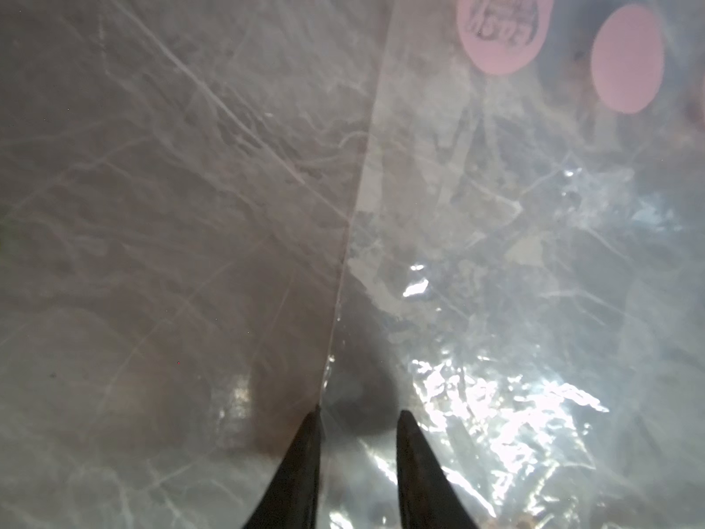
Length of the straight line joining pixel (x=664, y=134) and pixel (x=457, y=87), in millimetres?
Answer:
71 millimetres
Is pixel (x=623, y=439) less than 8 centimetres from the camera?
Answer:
no
